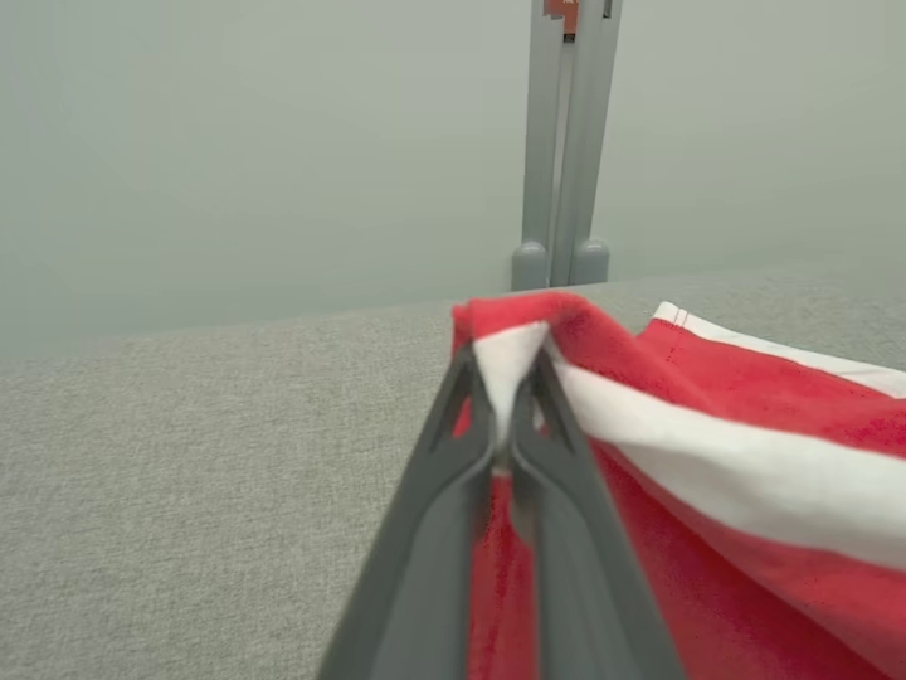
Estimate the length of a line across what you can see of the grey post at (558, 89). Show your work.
Physical span ≈ 8.1 cm
Opposite edges: (527, 88), (610, 93)
Span in pixels = √((610 - 527)² + (93 - 88)²) = 83 px
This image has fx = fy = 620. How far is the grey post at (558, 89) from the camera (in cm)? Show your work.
Depth = focal length × physical span / span in pixels = 620 × 8.1 / 83 = 60.5 cm
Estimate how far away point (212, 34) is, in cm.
50.1
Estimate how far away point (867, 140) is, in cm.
67.0
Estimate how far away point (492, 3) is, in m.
0.53
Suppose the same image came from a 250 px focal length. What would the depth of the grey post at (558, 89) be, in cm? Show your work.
Depth = focal length × physical span / span in pixels = 250 × 8.1 / 83 = 24.4 cm
